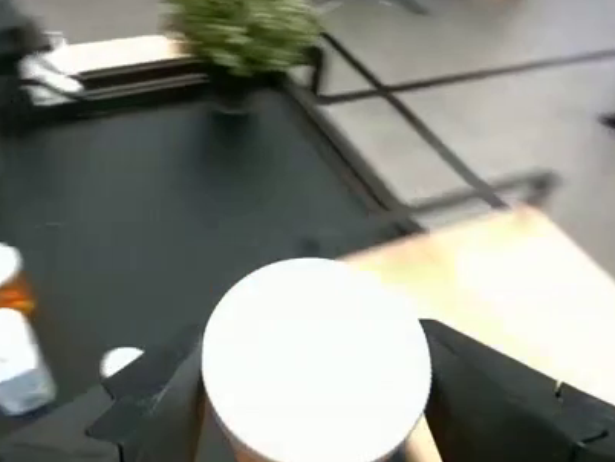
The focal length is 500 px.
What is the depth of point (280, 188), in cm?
58.4
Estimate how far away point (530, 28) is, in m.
2.951
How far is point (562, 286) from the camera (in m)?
0.323
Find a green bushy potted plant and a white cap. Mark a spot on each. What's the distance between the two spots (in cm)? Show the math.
Green bushy potted plant: at (244, 20), depth ≈ 52.1 cm
White cap: at (314, 360), depth ≈ 9.3 cm
Offset in the image plane ≈ 26.9 cm
Depth offset = 52.1 - 9.3 = 42.8 cm
Total distance = sqrt(offset in the image plane^2 + depth offset^2) = sqrt(26.9^2 + 42.8^2) = 50.6 cm
